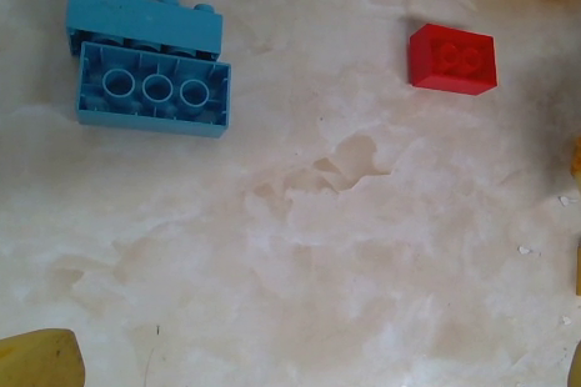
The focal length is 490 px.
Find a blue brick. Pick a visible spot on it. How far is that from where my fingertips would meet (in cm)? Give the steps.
Where the fingertips would meet: pixel (327, 358), depth ≈ 9.4 cm
Blue brick: pixel (133, 88), depth ≈ 21.1 cm
Forward = object depth − fingertip depth = 21.1 − 9.4 = 11.7 cm
Right of the fingertips ≈ -8.2 cm
Down from the fingertips ≈ -7.3 cm
Total distance = √(forward² + right² + down²) = √(11.7² + (-8.2)² + (-7.3)²) = 16.0 cm
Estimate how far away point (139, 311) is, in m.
0.219
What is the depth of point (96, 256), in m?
0.216
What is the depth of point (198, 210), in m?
0.236
